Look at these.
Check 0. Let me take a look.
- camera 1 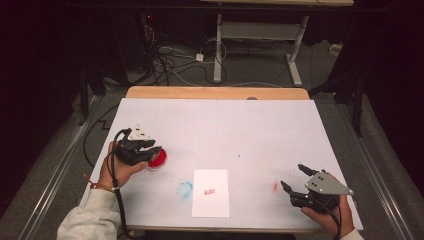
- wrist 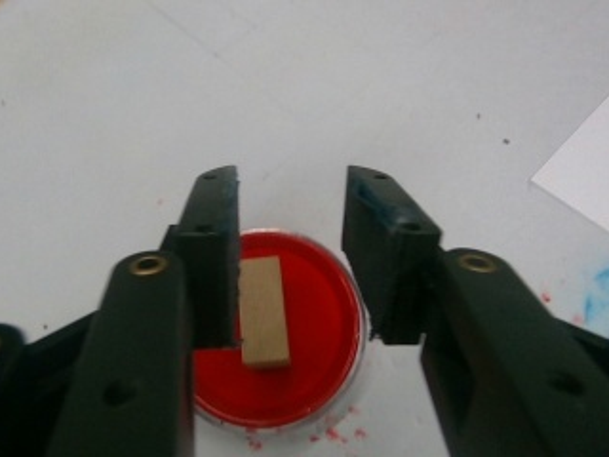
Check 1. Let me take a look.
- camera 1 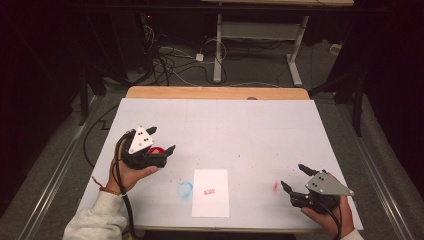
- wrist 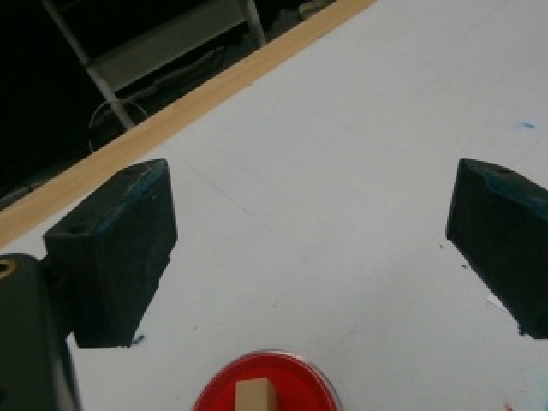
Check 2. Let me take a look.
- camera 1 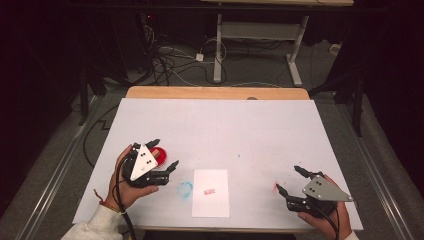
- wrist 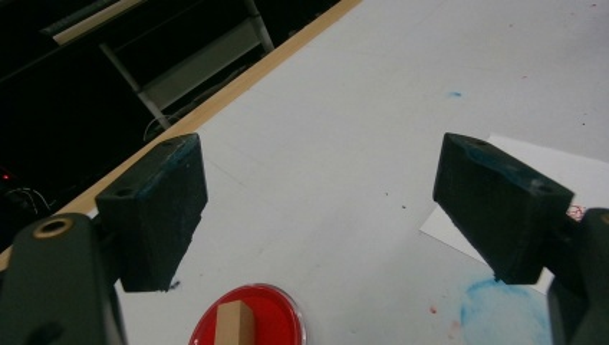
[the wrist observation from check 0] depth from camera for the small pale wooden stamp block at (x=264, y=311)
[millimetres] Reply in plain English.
Seen from the camera, the small pale wooden stamp block at (x=264, y=311) lies at a depth of 138 mm.
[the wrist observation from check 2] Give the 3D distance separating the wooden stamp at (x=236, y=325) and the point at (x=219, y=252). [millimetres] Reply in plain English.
Going straight from the wooden stamp at (x=236, y=325) to the point at (x=219, y=252) covers 96 mm.
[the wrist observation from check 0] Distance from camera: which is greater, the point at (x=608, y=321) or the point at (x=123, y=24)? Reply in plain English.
Ranking the point at (x=608, y=321) and the point at (x=123, y=24) by depth, the farther comes out as the point at (x=123, y=24).
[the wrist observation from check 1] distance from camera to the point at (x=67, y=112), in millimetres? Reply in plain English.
The camera sees the point at (x=67, y=112) at a depth of 1584 mm.
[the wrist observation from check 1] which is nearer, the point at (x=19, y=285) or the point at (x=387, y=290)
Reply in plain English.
Looking at the point at (x=19, y=285) and the point at (x=387, y=290), what sits nearer the lens is the point at (x=19, y=285).
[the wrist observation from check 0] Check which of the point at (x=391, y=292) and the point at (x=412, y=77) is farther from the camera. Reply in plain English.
Depth comparison of the point at (x=391, y=292) and the point at (x=412, y=77): the farther is the point at (x=412, y=77).
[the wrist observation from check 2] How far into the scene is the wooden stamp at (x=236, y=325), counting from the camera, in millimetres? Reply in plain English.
The camera is separated from the wooden stamp at (x=236, y=325) by 173 mm.
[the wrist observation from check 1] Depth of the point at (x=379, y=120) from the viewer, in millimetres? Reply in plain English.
The point at (x=379, y=120) has a depth from the camera of 321 mm.
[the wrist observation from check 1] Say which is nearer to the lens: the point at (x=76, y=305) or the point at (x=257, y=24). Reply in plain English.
Checking the point at (x=76, y=305) against the point at (x=257, y=24), the one with less depth is the point at (x=76, y=305).
